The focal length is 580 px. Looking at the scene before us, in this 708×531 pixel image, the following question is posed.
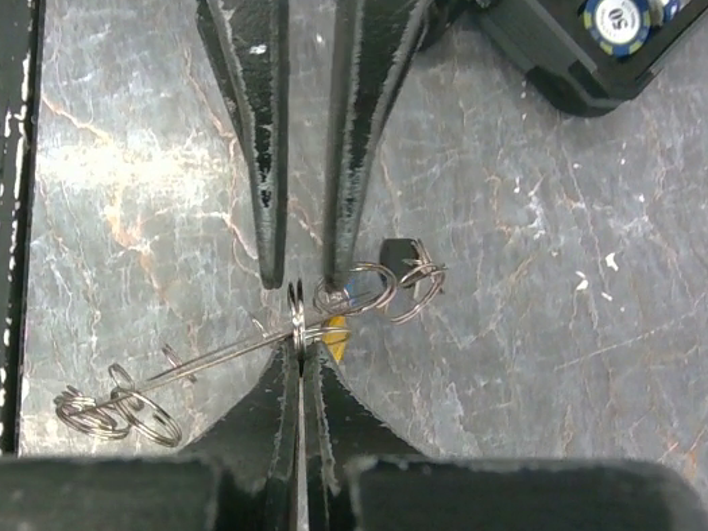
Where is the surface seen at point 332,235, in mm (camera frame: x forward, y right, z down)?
(124, -5, -6)

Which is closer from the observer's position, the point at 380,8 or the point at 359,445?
the point at 359,445

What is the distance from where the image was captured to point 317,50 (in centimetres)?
35.4

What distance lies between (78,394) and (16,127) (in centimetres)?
15.4

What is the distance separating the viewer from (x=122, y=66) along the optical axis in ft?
1.088

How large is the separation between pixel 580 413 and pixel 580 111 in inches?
7.13

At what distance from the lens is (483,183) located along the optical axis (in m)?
0.367

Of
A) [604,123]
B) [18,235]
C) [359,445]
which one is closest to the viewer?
[359,445]

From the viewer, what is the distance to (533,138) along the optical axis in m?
0.376

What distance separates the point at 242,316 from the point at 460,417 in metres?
0.143

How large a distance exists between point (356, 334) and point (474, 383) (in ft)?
0.254

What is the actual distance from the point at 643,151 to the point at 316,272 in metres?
0.227

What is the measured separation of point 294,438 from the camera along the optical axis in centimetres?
9.1

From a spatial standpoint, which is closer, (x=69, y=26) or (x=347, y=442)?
(x=347, y=442)

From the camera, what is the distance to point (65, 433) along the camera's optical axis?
307 mm

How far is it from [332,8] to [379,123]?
0.277 metres

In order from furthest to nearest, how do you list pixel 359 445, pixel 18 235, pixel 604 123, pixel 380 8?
pixel 604 123 > pixel 18 235 > pixel 380 8 > pixel 359 445

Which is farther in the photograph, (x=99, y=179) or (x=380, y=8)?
(x=99, y=179)

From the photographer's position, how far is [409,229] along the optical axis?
0.355 metres

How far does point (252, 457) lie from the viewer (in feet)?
0.246

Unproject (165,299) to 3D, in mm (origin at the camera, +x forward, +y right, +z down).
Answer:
(324, -108, 20)

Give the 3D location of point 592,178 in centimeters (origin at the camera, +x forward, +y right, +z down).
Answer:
(38.2, 15.0, -5.4)

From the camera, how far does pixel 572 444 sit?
36.3 centimetres
